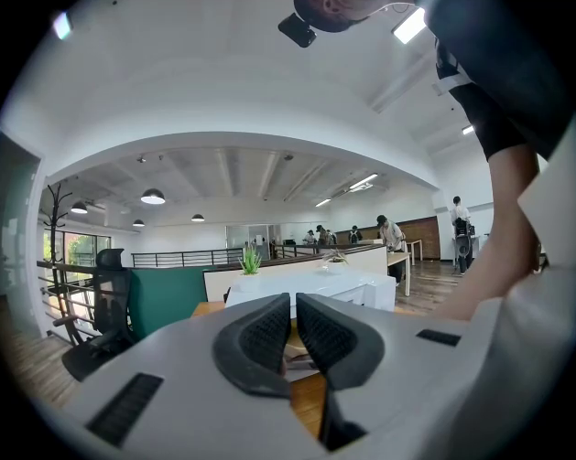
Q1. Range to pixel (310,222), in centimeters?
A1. 571.4

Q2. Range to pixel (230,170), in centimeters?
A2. 391.3

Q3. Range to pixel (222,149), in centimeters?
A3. 291.7

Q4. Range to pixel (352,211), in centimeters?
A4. 545.7

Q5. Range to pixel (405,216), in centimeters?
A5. 376.9

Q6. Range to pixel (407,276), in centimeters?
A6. 188.6

